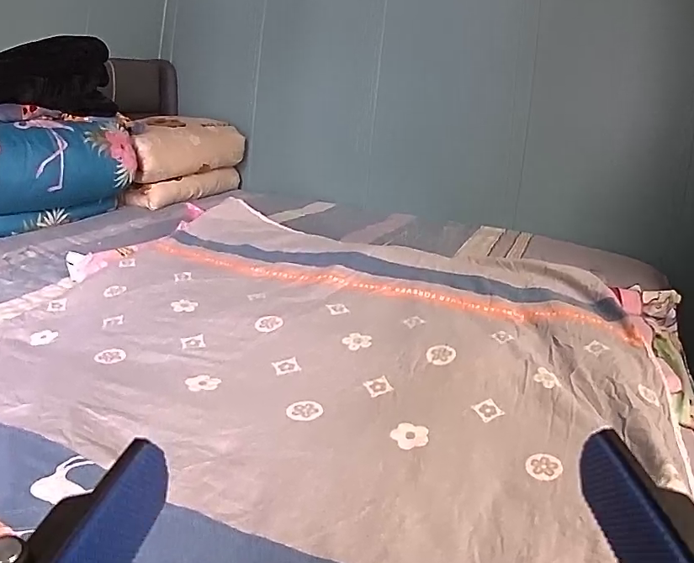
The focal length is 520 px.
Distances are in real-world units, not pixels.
Q1. What's the straight distance from the spot at <669, 186> over to the spot at <291, 527>? A rough figure will do.
A1. 5 ft

Q2. Need depth of the spot at <447, 5> from the camera. A rough figure will do.
A2. 6 ft

Q3. Depth check: is the spot at <598, 78> in front of the spot at <341, 116> from the camera's point of view?
A3. yes

Q4. Does the gap between the lens and the spot at <219, 192> exceed 3.1 ft?
A4. yes

